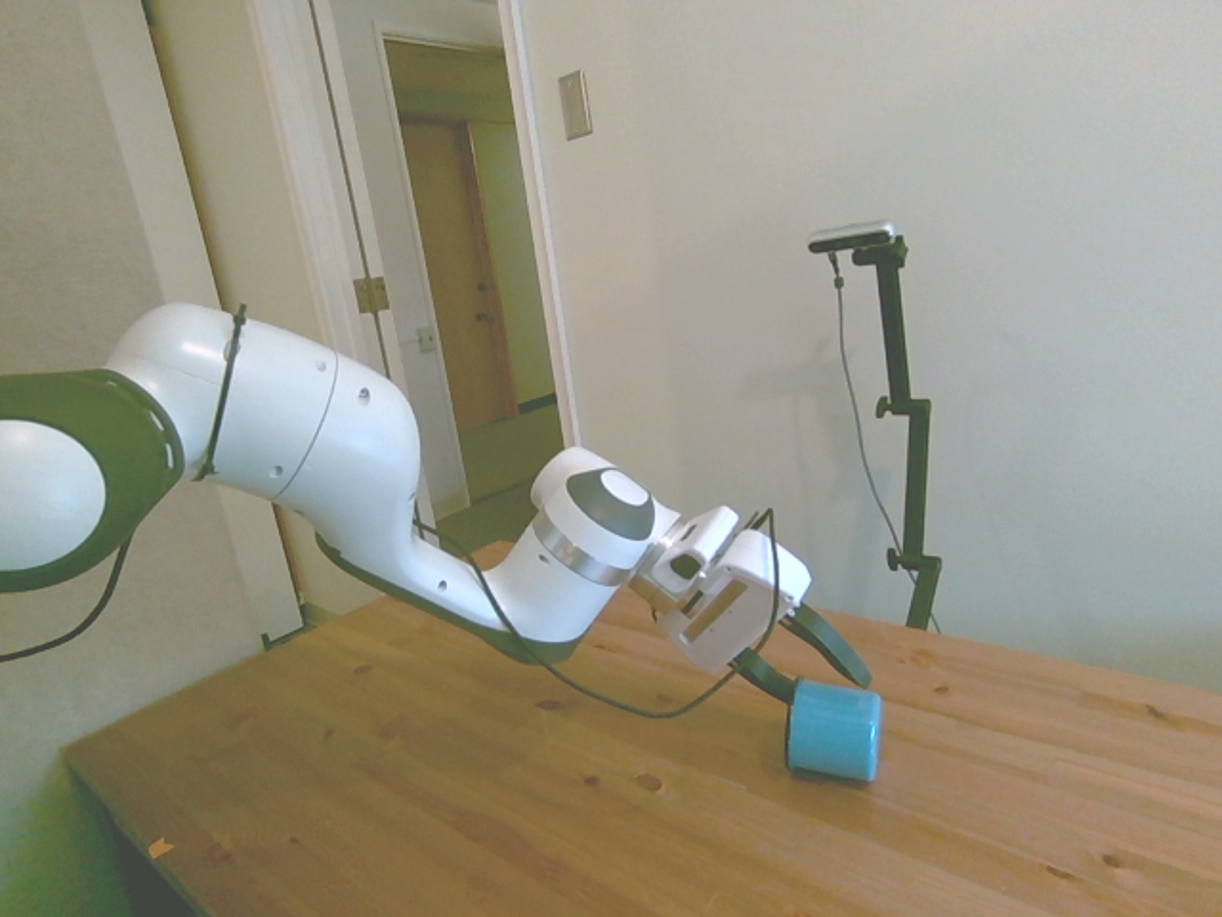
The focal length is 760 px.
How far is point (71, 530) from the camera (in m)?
0.360
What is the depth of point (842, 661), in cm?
66.1
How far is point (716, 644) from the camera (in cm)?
73.9
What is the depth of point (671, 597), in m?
0.693
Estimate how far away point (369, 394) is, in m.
0.496
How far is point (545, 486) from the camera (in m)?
0.699
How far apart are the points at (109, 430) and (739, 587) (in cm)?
48.5
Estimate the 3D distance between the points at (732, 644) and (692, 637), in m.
0.051
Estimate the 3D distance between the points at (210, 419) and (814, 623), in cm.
49.9
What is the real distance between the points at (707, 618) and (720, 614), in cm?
2.4
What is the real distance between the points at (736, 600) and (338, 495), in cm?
36.0
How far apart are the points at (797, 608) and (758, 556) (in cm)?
6.4
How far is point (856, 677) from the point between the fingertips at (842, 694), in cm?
5.1
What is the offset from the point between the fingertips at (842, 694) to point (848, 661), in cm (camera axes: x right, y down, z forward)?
-0.7, -4.1, -3.9
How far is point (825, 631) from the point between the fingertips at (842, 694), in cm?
7.9
